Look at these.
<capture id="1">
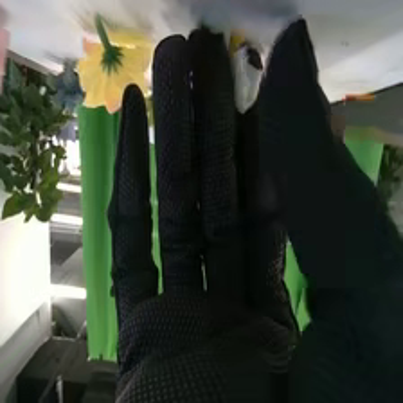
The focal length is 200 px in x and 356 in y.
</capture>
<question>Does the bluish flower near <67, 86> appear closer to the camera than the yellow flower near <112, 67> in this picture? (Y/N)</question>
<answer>N</answer>
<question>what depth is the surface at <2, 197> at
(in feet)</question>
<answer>7.4 feet</answer>
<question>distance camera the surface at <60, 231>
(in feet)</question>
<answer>11.7 feet</answer>
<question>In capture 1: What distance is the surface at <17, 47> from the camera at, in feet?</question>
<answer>0.6 feet</answer>
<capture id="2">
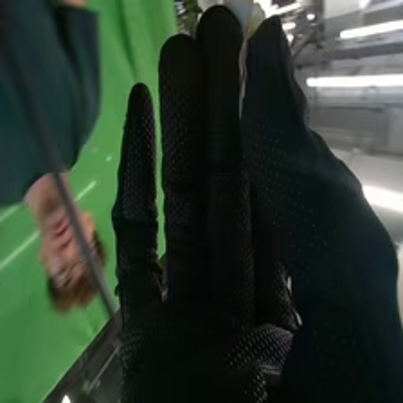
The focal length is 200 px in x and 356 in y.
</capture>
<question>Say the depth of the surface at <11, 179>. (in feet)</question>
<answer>2.1 feet</answer>
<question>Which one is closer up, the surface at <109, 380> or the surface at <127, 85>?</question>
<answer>the surface at <127, 85></answer>
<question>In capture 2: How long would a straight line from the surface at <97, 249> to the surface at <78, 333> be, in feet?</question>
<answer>2.1 feet</answer>
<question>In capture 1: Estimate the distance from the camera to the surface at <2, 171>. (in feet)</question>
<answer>7.1 feet</answer>
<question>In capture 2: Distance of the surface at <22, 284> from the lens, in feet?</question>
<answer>3.5 feet</answer>
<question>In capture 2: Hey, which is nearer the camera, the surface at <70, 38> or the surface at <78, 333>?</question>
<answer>the surface at <70, 38></answer>
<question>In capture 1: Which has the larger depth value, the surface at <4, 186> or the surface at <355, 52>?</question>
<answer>the surface at <4, 186></answer>
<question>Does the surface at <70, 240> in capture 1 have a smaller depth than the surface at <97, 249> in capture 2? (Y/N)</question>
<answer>N</answer>
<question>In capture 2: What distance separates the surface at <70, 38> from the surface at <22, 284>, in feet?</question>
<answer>2.8 feet</answer>
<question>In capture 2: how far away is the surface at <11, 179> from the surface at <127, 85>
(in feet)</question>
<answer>2.3 feet</answer>
